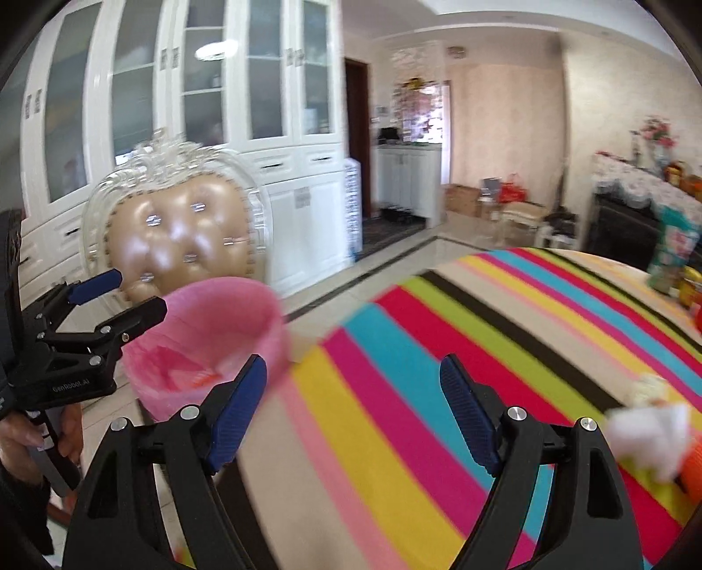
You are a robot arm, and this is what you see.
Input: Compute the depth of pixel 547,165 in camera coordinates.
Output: Around 267 cm.
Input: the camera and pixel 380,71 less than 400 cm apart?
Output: Yes.
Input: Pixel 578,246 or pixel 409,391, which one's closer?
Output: Pixel 409,391.
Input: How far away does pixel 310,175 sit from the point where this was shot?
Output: Around 165 cm.
